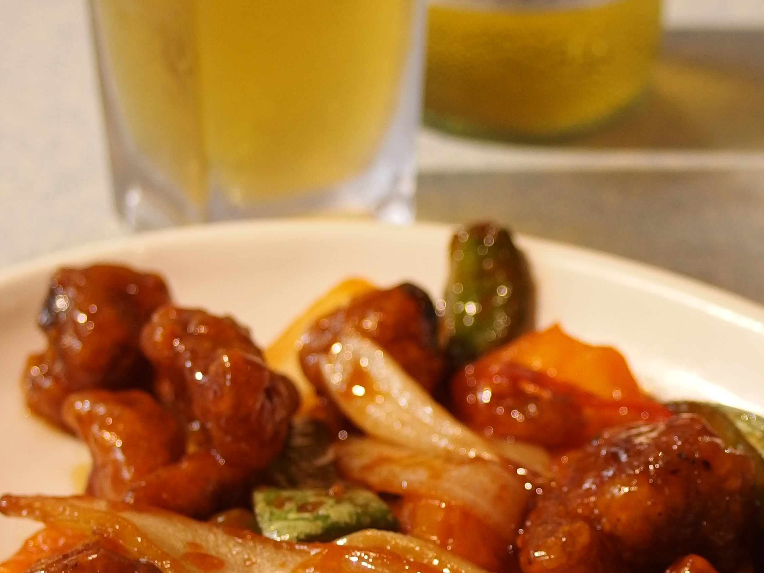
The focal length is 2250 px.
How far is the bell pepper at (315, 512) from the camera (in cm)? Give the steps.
Endpoints: (255, 516), (391, 511)
True size ~ 2.1 cm
Size in the image = sqrt((391 - 255)**2 + (516 - 511)**2) = 136 px
Distance from the camera = focal length * true size / size in the image = 2250 * 2.1 / 136 = 34.7 cm
